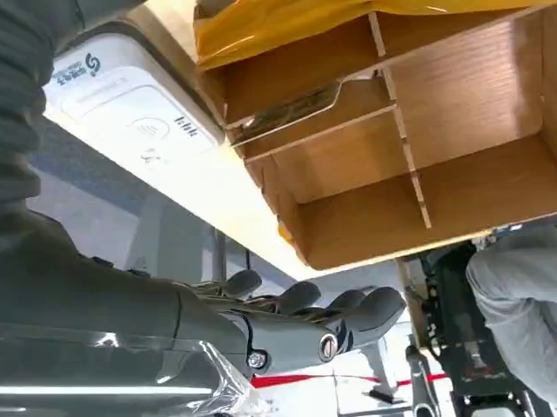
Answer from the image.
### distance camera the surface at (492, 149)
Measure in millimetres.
about 275 millimetres

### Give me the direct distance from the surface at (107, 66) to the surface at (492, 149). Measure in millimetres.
about 276 millimetres

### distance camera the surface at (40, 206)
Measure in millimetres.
about 1832 millimetres

